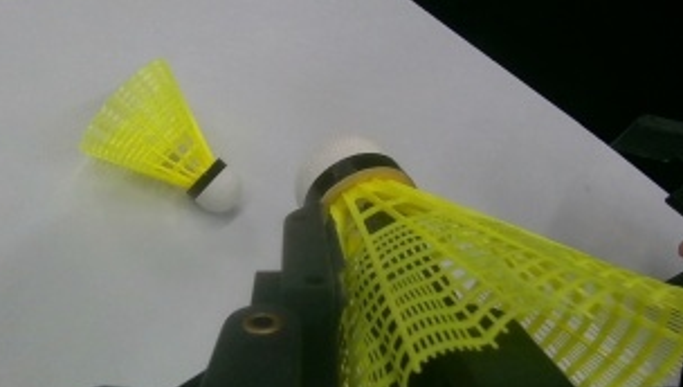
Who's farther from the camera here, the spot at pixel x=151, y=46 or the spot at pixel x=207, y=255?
the spot at pixel x=151, y=46
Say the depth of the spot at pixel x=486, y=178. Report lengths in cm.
around 38.8 cm
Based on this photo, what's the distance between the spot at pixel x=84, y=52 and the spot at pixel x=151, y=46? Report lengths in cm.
around 4.5 cm
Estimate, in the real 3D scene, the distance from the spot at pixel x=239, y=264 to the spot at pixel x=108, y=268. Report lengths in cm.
around 6.6 cm
